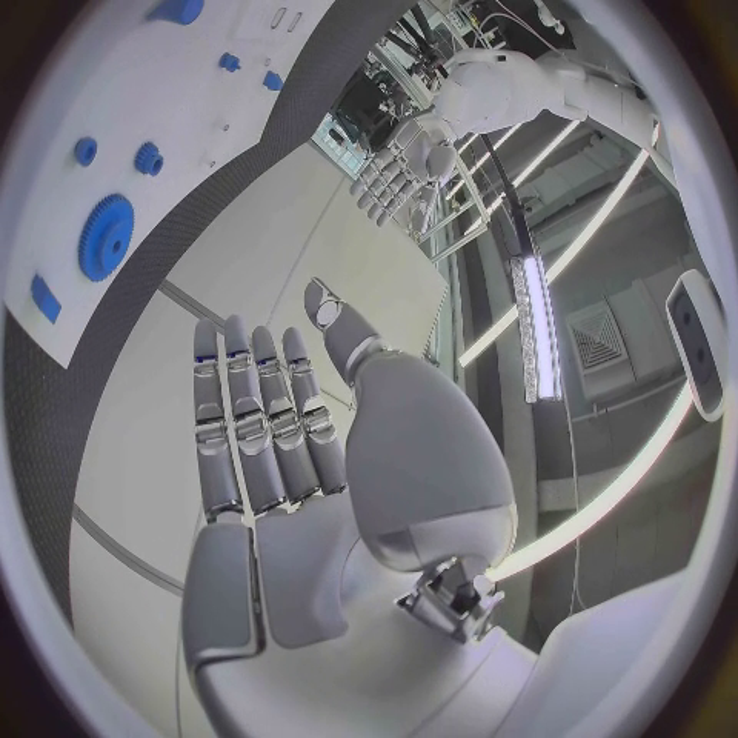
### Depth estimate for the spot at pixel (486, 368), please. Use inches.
88.3 inches.

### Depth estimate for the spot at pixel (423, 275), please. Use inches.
51.5 inches.

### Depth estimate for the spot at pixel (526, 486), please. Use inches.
62.2 inches.

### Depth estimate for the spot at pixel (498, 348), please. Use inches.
87.3 inches.

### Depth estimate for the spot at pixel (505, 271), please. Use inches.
88.7 inches.

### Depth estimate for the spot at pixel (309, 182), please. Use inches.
39.9 inches.

